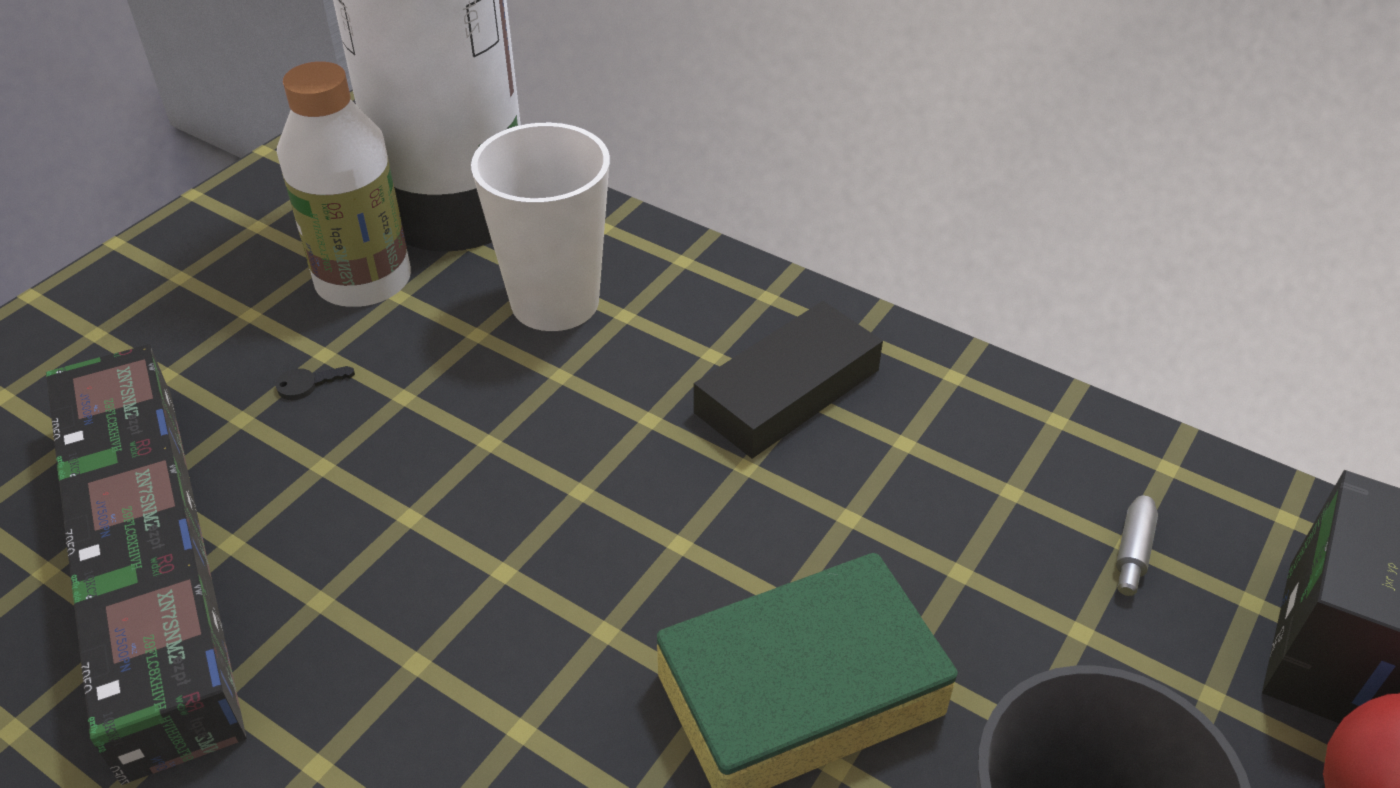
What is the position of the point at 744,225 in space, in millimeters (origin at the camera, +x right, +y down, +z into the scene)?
(62, -235, 1724)

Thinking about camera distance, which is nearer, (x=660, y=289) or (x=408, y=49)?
(x=408, y=49)

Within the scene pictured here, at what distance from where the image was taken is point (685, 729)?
0.490m

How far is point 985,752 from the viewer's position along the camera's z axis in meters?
0.382

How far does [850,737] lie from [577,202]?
28.1 centimetres

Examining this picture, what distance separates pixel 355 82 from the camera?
25.66 inches

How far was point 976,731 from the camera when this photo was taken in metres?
0.495

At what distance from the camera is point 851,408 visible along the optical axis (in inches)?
24.48

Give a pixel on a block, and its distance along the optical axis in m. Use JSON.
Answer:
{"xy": [786, 378], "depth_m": 0.607}

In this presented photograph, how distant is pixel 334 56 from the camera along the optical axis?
60.86 inches

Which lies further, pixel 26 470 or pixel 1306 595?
pixel 26 470

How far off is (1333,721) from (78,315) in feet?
2.101

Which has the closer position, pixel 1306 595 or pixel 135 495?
pixel 1306 595

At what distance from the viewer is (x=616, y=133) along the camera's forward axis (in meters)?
1.885

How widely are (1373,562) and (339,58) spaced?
1.380 metres

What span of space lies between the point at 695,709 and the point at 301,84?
14.04 inches

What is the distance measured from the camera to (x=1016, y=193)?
1.781 meters

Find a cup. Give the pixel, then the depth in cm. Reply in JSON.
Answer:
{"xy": [550, 229], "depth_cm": 60.4}

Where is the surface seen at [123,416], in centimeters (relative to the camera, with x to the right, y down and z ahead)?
(-26.4, 1.0, 56.5)
